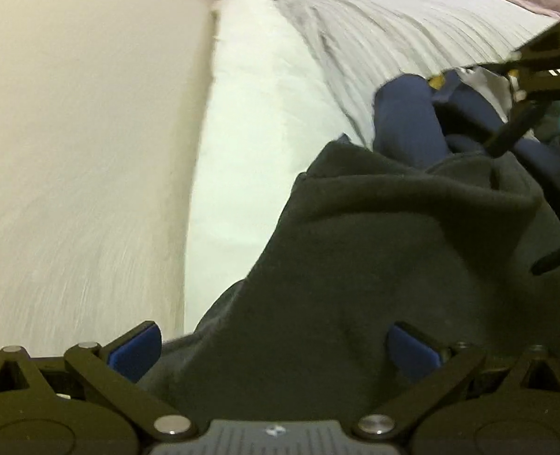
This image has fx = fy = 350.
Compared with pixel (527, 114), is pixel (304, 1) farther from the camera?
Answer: yep
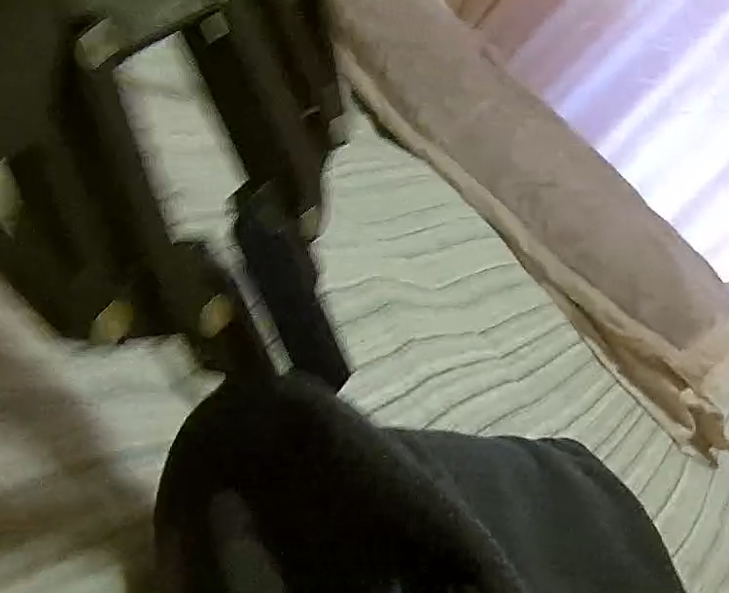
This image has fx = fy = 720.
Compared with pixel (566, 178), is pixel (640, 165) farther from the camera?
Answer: yep
